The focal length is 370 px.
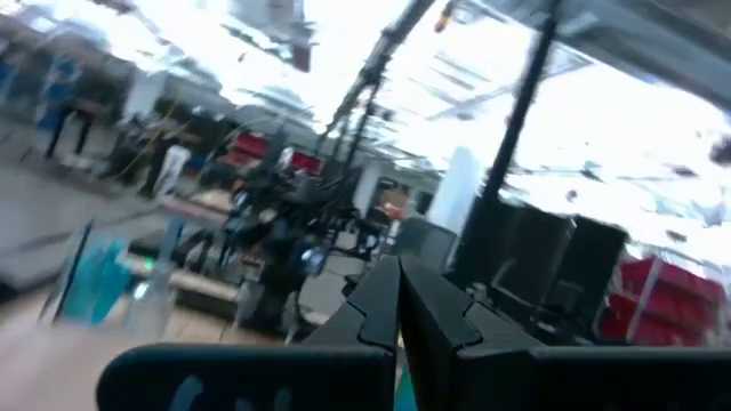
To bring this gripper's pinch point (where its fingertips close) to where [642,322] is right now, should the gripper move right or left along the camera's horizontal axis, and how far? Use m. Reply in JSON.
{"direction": "right", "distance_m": 1.936}

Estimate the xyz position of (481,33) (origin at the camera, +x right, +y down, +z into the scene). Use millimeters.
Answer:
(1050, -1619, 3399)

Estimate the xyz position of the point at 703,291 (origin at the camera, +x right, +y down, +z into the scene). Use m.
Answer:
(2.393, 0.594, 2.612)

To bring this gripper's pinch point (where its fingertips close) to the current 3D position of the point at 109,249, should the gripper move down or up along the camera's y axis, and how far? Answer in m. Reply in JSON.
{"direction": "down", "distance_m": 0.043}

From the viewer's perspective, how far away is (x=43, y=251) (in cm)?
268.9

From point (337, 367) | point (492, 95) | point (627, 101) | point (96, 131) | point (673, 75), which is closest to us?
point (337, 367)

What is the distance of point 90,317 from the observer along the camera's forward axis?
21.39 inches

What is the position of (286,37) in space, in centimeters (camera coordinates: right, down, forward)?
(-93.2, -195.6, 419.6)

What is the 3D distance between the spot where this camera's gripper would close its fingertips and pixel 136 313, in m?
0.546

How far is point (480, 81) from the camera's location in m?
3.984

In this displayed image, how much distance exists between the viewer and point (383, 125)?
4.590m

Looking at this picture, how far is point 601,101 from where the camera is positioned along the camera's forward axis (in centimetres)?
343.4

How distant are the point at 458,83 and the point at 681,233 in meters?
2.772

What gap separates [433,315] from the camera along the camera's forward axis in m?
0.070

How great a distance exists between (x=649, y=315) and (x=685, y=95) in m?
1.912

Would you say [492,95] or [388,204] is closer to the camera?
[492,95]

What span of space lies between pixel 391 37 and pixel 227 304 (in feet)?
11.819

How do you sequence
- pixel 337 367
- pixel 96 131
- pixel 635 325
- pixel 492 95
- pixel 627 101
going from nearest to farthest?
pixel 337 367 → pixel 635 325 → pixel 627 101 → pixel 492 95 → pixel 96 131

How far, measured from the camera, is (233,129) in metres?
4.710

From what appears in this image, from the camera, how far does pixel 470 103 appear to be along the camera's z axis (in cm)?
447.7

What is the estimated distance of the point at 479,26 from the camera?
3.341m

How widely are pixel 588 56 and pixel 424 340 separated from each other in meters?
3.756

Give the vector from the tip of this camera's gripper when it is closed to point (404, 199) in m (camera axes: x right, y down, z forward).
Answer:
(0.460, -0.138, 4.606)

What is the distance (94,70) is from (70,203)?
1.785m

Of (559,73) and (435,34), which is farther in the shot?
(435,34)

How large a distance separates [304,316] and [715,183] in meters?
4.458

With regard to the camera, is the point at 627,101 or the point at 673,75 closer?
the point at 673,75
